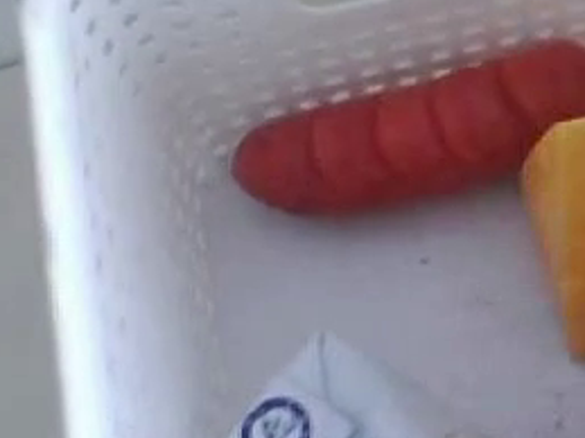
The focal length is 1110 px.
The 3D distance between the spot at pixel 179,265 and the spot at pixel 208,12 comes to 0.056 m.
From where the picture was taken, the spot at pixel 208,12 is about 0.244 m away.
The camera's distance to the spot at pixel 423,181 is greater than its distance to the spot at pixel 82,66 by 0.038 m.
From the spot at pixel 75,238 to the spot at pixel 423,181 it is 0.094 m.
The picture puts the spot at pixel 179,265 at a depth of 0.254 m.
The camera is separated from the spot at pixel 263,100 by 0.268 m.
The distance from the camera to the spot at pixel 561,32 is 0.261 m.
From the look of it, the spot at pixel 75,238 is 0.195 m from the camera.
